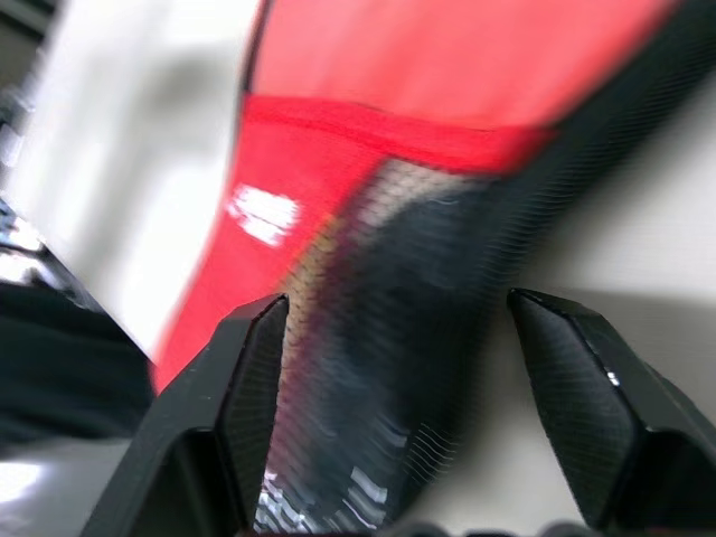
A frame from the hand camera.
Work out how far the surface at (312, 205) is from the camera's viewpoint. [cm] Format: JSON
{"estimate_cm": 13.3}
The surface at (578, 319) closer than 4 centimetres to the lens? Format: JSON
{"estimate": false}
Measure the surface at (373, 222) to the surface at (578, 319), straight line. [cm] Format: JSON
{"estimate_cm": 5.5}
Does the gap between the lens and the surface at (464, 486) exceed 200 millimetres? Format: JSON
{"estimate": false}
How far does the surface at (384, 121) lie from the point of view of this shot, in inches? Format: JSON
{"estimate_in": 4.8}
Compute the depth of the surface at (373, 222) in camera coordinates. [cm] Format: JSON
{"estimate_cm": 11.4}
